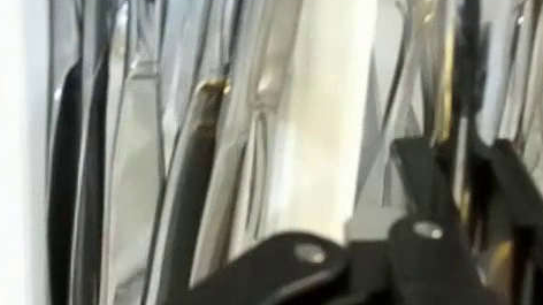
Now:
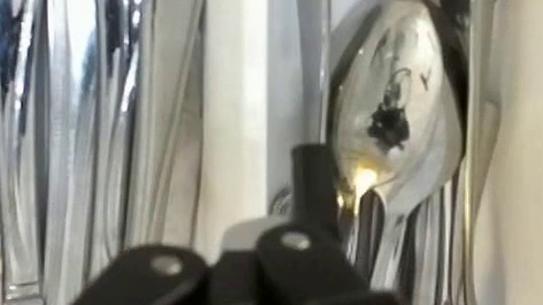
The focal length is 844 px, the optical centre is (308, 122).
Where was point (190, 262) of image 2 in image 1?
on the gripper
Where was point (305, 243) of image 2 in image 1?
on the gripper
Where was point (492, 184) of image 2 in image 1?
out of view
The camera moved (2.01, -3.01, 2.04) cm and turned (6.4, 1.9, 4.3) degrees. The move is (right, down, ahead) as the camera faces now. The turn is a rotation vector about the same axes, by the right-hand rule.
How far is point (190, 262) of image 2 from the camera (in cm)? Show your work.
Same point in image 1: it moves with the camera, so can't triangulate
Depth by eye ≈ 11.8 cm
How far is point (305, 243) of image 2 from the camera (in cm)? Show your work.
Same point in image 1: it moves with the camera, so can't triangulate
Depth by eye ≈ 12.4 cm
